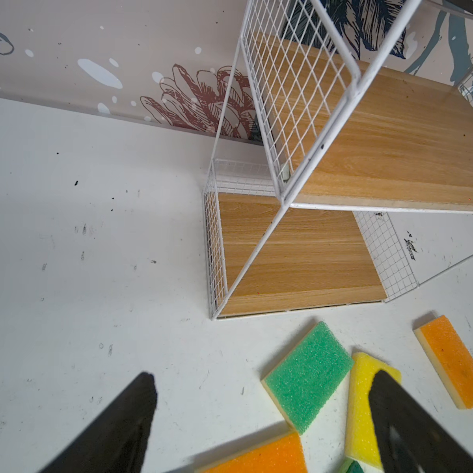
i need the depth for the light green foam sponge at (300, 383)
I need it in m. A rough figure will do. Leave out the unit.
0.33
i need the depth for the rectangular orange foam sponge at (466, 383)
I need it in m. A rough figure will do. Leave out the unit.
0.41
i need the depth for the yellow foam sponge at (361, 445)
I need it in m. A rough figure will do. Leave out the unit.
0.32
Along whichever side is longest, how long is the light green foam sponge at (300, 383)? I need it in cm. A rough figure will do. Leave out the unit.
12
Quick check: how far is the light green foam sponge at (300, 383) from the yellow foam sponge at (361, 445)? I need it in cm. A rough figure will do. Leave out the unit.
10
